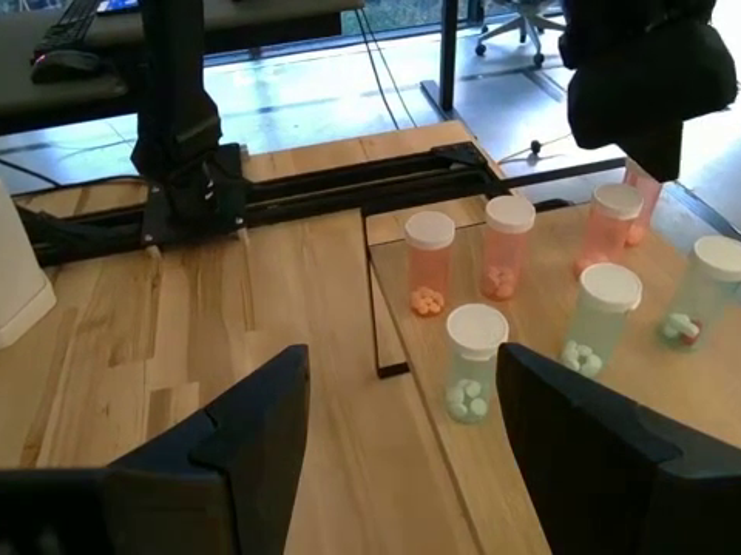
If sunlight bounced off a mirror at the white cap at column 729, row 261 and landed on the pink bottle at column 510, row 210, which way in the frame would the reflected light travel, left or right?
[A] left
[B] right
[A] left
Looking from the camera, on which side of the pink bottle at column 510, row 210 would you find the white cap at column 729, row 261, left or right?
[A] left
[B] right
[B] right
